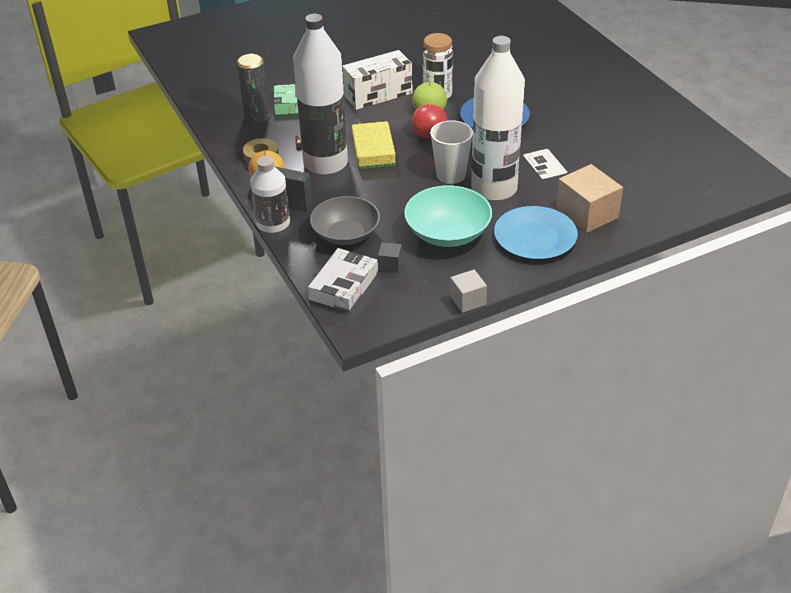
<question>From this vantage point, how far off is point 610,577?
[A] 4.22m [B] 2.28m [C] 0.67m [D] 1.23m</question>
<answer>[B]</answer>
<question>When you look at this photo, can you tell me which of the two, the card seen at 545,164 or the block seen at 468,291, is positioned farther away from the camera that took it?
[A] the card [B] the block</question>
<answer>[A]</answer>
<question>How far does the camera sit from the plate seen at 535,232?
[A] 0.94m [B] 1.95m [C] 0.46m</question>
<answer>[B]</answer>
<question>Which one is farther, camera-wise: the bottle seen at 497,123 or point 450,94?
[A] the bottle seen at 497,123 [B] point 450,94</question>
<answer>[B]</answer>
